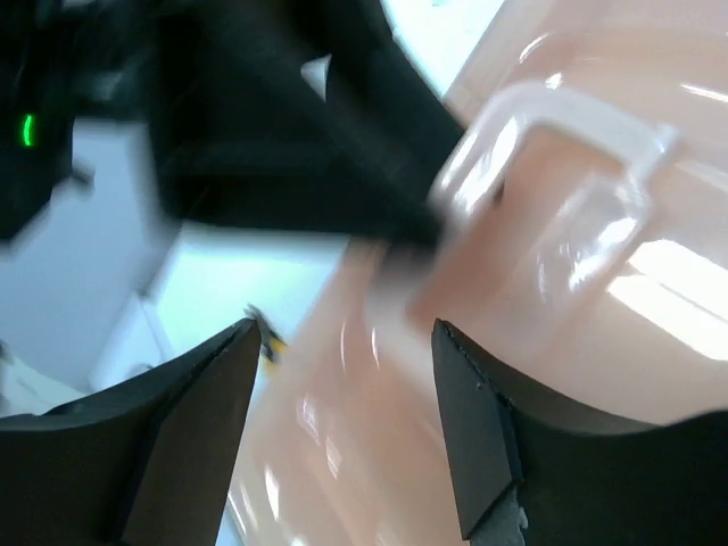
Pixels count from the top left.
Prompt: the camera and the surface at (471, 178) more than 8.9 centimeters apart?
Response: yes

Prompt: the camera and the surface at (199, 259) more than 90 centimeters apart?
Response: no

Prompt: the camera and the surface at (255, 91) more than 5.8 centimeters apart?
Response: yes

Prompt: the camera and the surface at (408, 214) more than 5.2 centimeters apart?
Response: yes

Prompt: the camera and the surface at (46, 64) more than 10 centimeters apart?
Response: yes

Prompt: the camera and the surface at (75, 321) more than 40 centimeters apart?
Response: yes

